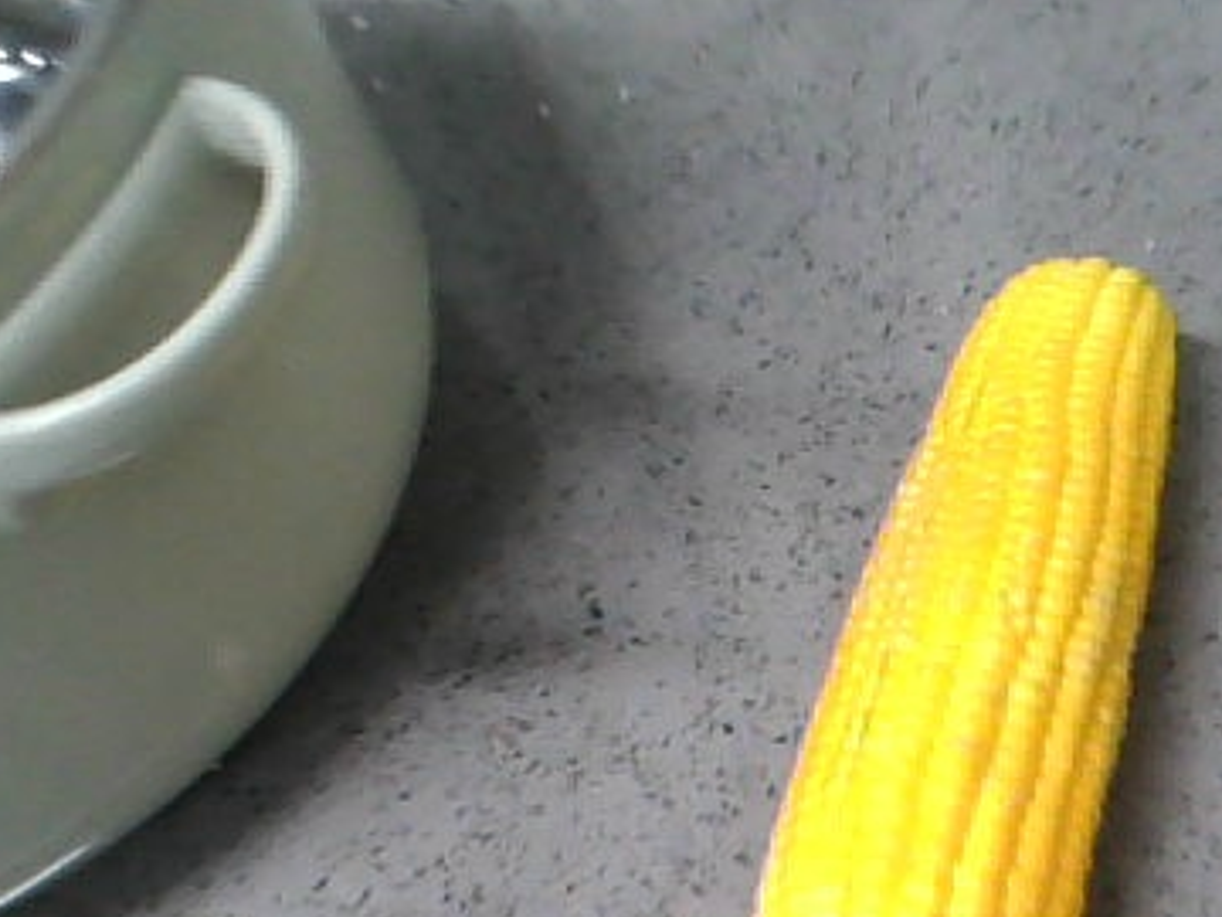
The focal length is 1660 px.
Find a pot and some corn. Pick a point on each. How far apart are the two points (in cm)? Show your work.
Pot: at (69, 270), depth: about 23.6 cm
Corn: at (928, 857), depth: about 25.0 cm
Difference in the image plane: about 14.9 cm
Depth difference = 25.0 - 23.6 = 1.4 cm
Distance = sqrt(difference in the image plane^2 + depth difference^2) = sqrt(14.9^2 + 1.4^2) = 15.0 cm
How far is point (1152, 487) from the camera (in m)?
0.297
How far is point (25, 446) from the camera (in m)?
0.224
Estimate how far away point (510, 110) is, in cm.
42.1
